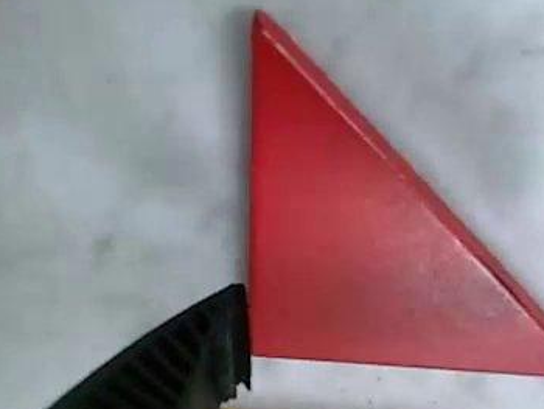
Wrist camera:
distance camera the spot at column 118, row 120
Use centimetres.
Around 12.5 centimetres.
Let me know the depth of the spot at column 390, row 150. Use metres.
It's 0.121 metres away.
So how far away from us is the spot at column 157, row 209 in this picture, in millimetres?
Close to 134 millimetres.
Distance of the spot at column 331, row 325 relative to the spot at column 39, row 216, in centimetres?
6.0 centimetres or so.
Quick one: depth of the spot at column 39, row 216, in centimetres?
Its depth is about 13.6 centimetres.
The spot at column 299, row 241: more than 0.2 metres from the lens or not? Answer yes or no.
no
